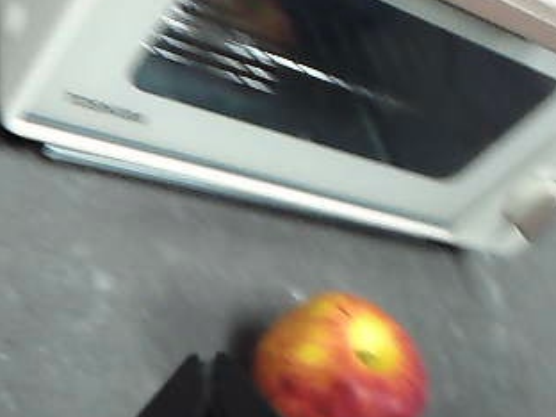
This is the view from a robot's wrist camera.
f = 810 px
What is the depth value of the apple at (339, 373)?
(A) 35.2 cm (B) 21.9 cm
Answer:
(A)
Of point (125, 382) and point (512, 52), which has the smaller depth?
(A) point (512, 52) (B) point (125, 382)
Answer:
(B)
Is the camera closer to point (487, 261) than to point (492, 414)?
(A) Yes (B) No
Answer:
(B)
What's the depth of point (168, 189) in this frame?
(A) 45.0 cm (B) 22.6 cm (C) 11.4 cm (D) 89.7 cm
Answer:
(A)
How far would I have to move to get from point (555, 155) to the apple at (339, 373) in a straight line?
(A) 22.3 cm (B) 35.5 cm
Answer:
(A)
